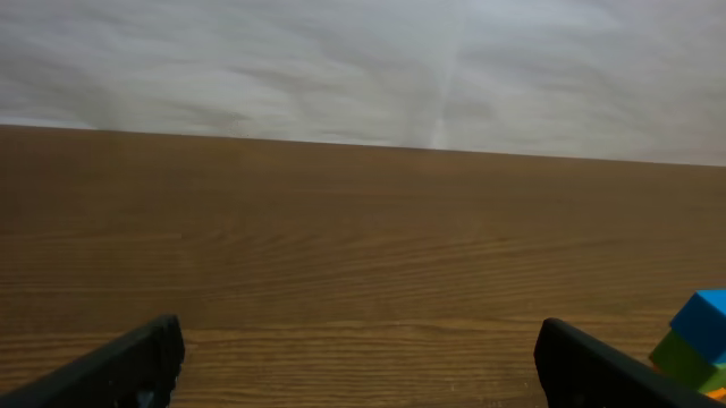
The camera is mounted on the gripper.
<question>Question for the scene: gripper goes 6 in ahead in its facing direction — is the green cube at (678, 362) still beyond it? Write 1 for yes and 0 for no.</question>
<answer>0</answer>
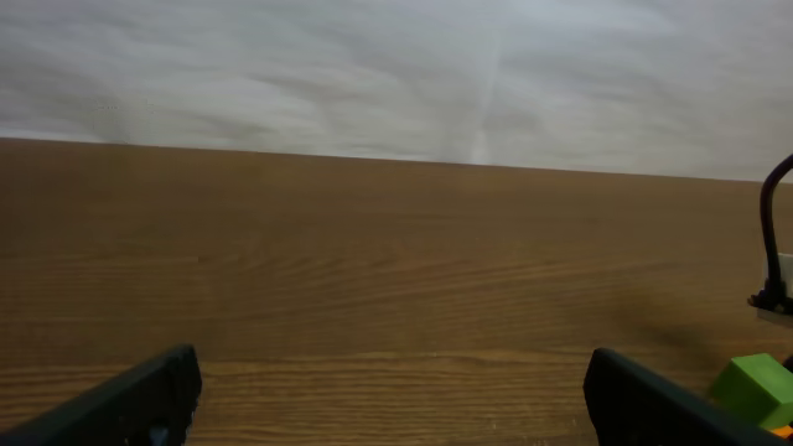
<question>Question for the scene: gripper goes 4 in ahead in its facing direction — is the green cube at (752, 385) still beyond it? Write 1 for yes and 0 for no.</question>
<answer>1</answer>
